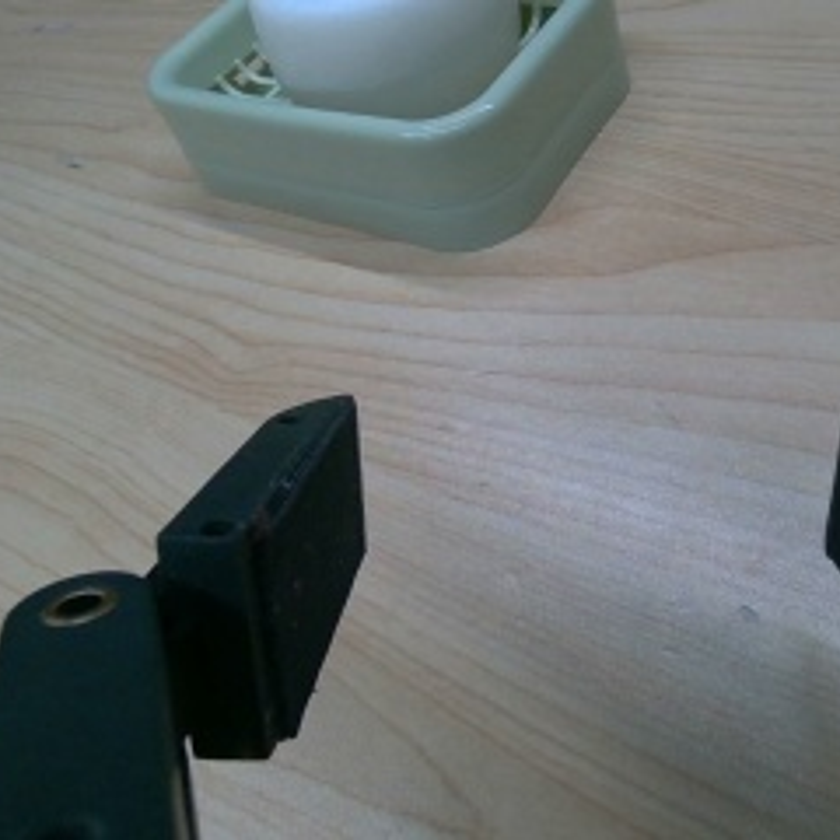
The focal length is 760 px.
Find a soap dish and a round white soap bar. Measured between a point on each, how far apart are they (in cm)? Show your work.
Soap dish: pixel (439, 183), depth ≈ 17.5 cm
Round white soap bar: pixel (369, 57), depth ≈ 17.4 cm
Difference across the image ≈ 3.3 cm
Depth difference = 17.5 - 17.4 = 0.1 cm
Straight-line distance = √(difference across the image² + depth difference²) = √(3.3² + 0.1²) = 3.3 cm
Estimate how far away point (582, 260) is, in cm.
18.0
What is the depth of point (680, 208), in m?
0.183
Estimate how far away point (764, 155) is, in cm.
18.7
